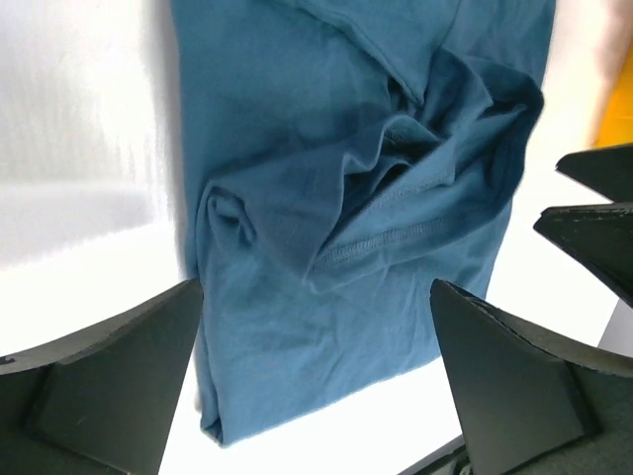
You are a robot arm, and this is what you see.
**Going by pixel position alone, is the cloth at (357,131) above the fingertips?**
Yes

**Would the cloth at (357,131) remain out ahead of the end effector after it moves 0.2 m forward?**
No

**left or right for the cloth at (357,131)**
right

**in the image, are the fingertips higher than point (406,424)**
Yes

